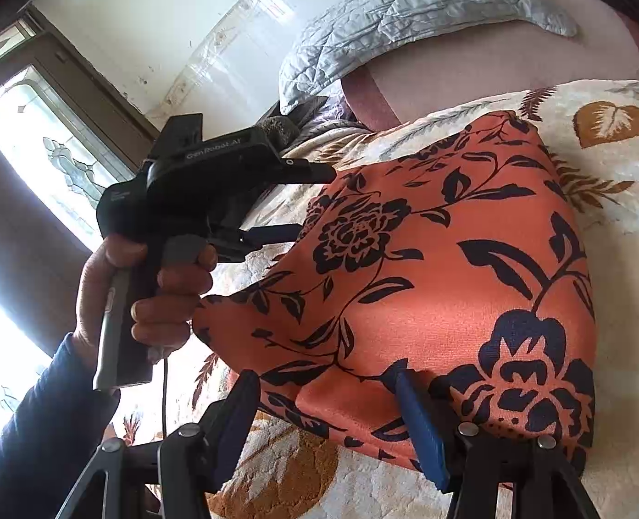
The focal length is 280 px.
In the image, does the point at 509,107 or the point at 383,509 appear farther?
the point at 509,107

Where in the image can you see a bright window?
(46, 137)

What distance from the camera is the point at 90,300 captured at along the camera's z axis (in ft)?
0.464

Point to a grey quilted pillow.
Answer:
(390, 27)

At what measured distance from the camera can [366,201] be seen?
225mm

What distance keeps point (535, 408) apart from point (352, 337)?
0.096m

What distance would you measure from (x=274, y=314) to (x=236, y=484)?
0.429 ft

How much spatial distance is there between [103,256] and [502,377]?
0.729ft

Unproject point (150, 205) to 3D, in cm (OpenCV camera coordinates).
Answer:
(-10.4, -3.7, 15.2)

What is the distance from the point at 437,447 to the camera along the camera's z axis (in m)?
0.063

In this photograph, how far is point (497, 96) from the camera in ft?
1.174

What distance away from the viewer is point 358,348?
13.6 cm

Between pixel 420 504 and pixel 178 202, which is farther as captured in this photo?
pixel 178 202

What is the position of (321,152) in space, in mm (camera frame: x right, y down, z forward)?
(3, -218, 546)

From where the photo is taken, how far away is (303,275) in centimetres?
20.4

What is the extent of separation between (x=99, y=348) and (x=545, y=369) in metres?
0.229

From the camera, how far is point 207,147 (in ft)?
0.505

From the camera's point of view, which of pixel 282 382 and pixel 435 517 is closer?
pixel 435 517

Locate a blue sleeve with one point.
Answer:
[36,435]

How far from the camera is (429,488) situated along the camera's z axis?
0.300 feet
